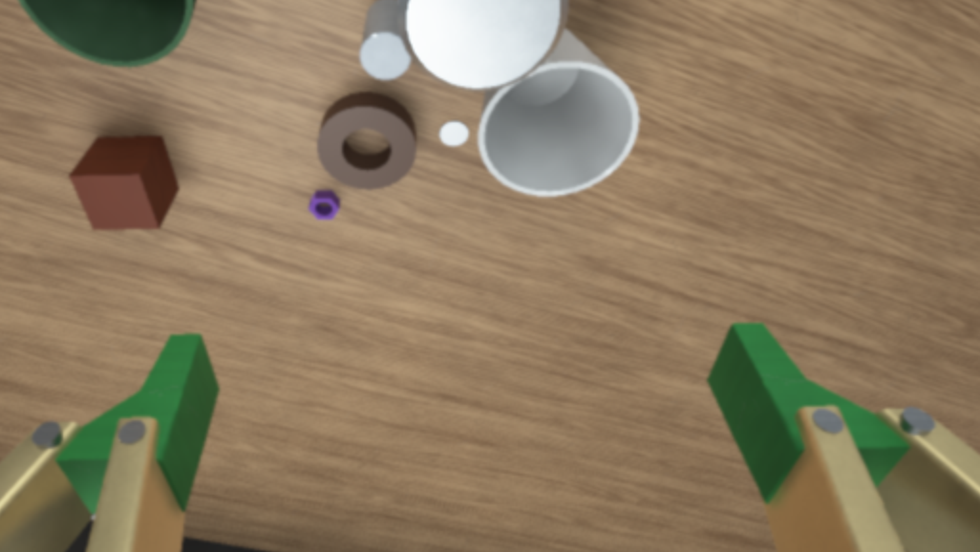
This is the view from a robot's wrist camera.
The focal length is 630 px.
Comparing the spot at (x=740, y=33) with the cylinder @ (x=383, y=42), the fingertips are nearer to the cylinder @ (x=383, y=42).
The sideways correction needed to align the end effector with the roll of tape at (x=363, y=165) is 4 cm to the left.
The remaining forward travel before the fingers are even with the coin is 27 cm.
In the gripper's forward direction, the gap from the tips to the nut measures 27 cm.
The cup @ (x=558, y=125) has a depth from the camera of 38 cm.
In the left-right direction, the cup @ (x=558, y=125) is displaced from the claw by 8 cm to the right.
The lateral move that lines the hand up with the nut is 7 cm to the left.
